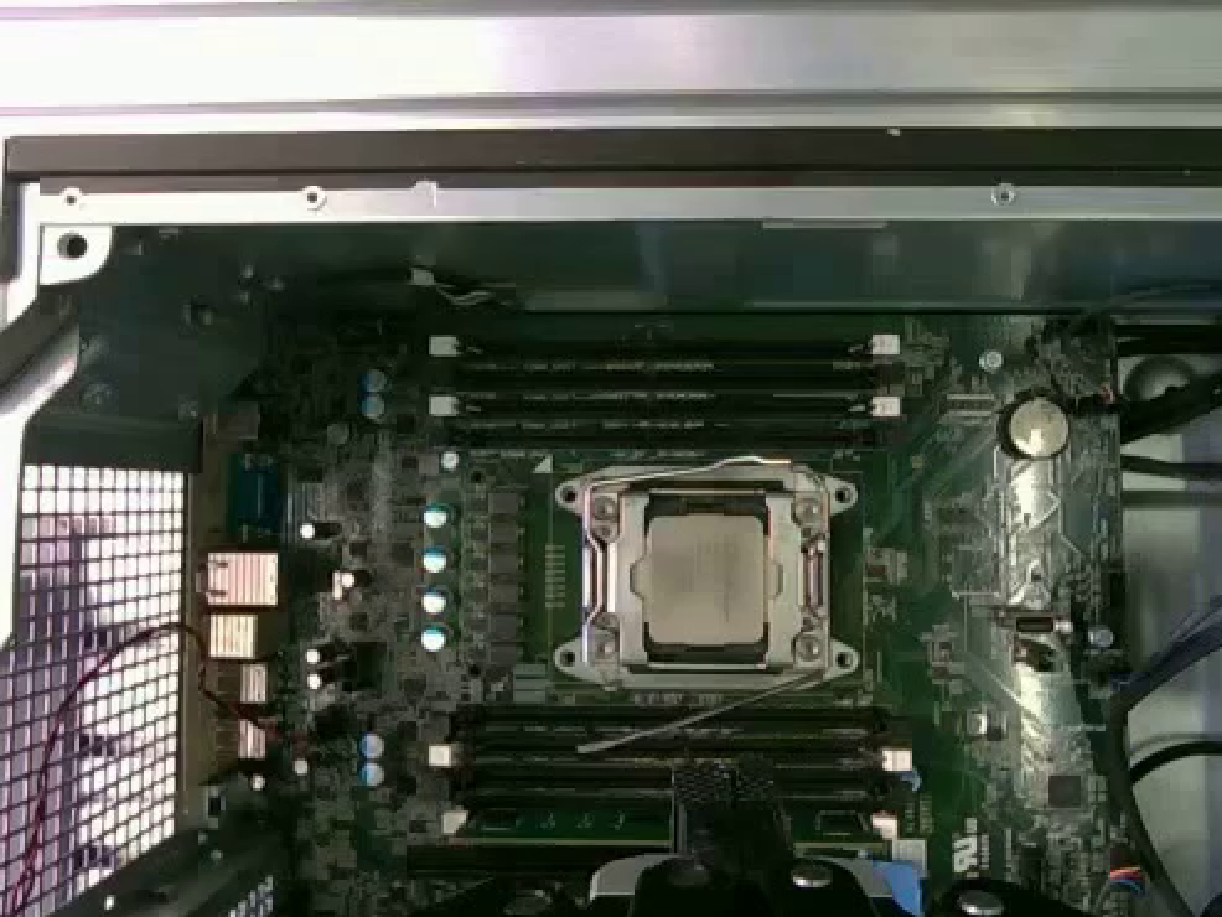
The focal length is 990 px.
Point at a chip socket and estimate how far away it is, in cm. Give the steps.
Pixel: (705, 561)
Edges: (583, 573), (826, 573)
Apparent size = 826 − 583 = 243 px
True size ≈ 8.2 cm
Distance = focal length × true size ÷ apparent size = 990 × 8.2 ÷ 243 = 33.4 cm
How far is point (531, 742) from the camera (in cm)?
33.2
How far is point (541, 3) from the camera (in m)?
0.218
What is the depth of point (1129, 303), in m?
0.311
